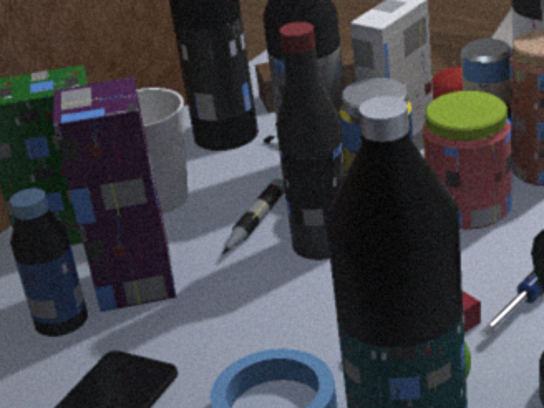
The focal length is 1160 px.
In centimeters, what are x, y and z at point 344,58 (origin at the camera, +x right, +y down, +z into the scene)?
(8.8, -17.7, 141.0)

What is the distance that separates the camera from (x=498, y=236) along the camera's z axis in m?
1.126

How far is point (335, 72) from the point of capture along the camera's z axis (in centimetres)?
118.9

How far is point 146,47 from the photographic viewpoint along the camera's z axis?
5.313 feet

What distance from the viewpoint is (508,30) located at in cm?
237.0

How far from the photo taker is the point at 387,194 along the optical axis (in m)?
0.718

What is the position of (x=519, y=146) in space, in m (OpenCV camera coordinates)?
(0.256, -0.059, 1.179)

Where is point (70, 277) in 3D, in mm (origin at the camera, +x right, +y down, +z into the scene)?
(-179, 66, 1062)

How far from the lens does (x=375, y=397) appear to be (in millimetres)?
791

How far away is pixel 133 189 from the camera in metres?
1.042

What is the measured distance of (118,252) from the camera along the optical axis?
1072 mm

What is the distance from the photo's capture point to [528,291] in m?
1.018
